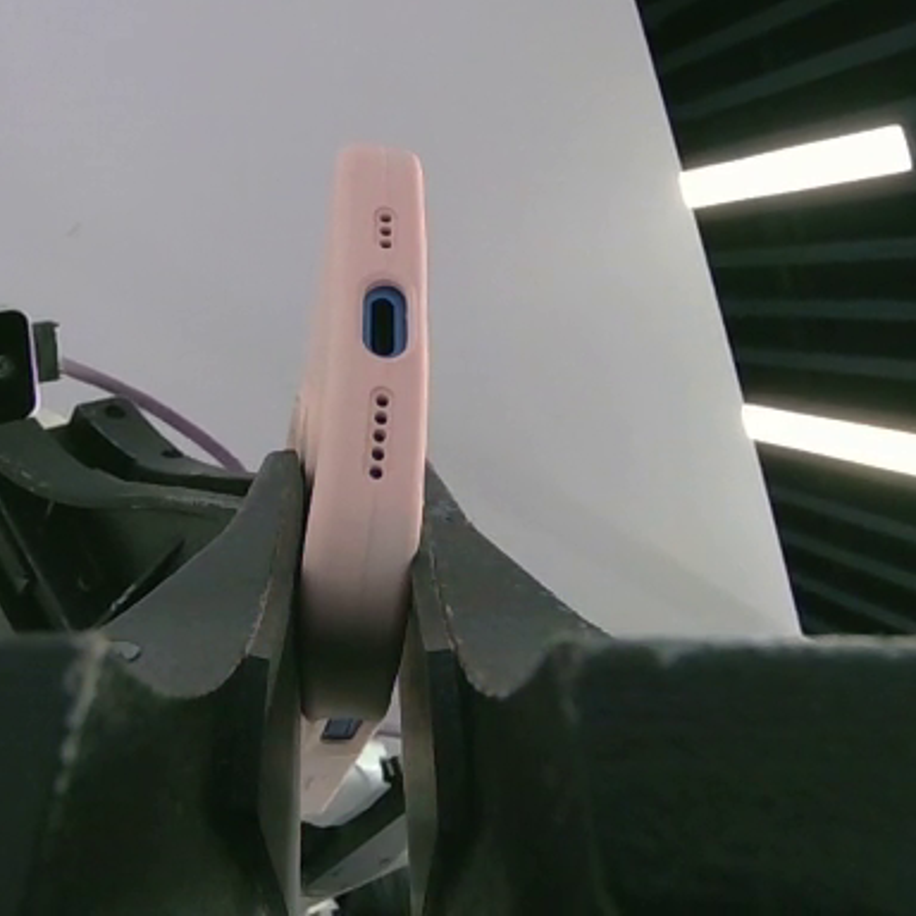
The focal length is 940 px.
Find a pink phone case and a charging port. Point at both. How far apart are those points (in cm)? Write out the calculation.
Pink phone case: at (359, 413), depth ≈ 11.2 cm
Charging port: at (387, 301), depth ≈ 12.3 cm
Gap in the image plane ≈ 1.5 cm
Depth gap = 12.3 - 11.2 = 1.1 cm
Straight-line distance = sqrt(gap in the image plane^2 + depth gap^2) = sqrt(1.5^2 + 1.1^2) = 1.9 cm
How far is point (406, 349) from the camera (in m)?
0.116
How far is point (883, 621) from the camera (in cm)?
259.5
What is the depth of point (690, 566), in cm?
97.6
